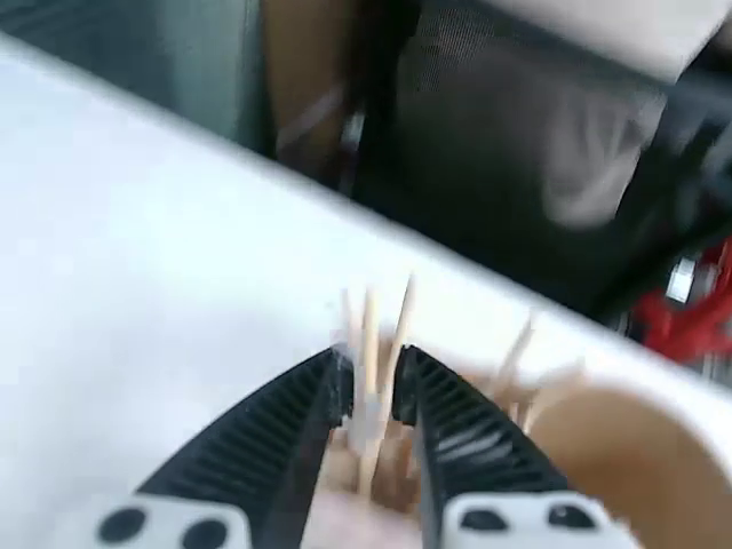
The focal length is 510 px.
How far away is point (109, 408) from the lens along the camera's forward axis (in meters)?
0.322

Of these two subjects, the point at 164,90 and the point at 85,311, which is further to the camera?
the point at 164,90

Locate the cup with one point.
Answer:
(623, 459)

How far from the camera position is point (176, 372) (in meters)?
0.345

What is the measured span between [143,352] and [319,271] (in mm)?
142

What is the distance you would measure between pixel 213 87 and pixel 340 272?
25.18 inches

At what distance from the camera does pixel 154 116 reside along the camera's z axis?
0.501m

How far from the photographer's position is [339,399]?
0.421 ft

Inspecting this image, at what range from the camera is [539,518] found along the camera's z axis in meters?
0.074

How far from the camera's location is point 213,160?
47.7cm

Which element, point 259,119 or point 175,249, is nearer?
point 175,249

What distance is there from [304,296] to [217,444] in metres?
0.307

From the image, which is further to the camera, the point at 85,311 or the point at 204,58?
the point at 204,58

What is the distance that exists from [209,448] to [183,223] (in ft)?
1.184

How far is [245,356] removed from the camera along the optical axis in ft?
1.185

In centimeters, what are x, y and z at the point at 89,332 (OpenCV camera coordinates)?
(-19.4, 3.9, 35.0)

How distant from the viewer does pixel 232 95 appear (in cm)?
95.2

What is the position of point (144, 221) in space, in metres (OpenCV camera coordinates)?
(-0.187, -0.043, 0.418)
